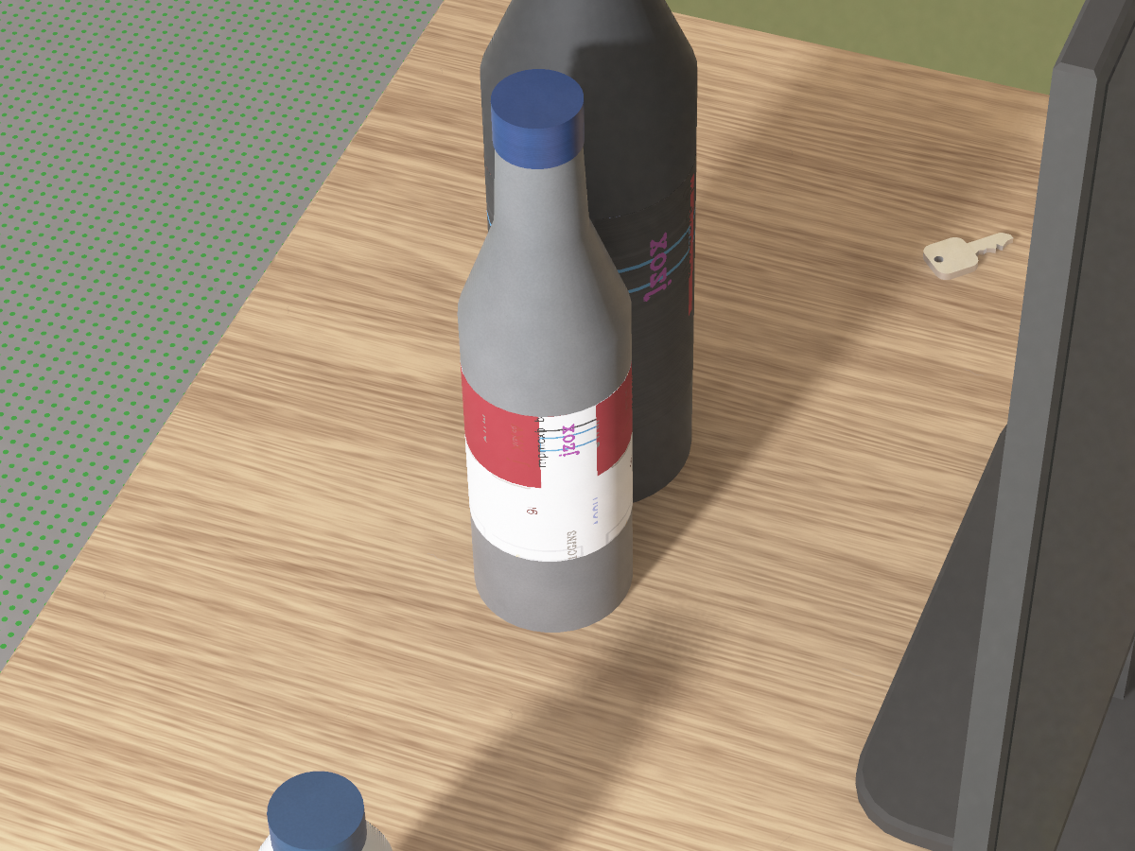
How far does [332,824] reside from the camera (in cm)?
89.5

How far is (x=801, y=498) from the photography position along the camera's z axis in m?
1.126

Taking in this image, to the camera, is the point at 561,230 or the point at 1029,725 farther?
the point at 561,230

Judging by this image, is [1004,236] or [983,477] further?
[1004,236]

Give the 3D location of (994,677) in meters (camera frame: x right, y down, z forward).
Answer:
(0.093, 0.055, 0.632)

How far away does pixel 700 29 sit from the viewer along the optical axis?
1.328m

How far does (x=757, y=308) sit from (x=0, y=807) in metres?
0.374

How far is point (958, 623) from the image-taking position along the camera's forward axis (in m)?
1.068

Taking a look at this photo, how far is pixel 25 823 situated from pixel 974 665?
1.126ft

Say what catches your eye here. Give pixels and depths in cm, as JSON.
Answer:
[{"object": "key", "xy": [961, 254], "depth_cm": 121.5}]

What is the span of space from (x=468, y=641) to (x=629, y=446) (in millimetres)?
101

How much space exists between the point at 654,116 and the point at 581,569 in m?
0.172

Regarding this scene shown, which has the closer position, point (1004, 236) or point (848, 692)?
point (848, 692)

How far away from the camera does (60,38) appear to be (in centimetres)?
249.3

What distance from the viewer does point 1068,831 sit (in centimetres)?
100.3

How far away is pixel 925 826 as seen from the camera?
1.005 meters

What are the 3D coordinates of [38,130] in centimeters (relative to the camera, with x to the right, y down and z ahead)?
(-43.7, -24.4, 241.0)

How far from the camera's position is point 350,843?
2.935 ft
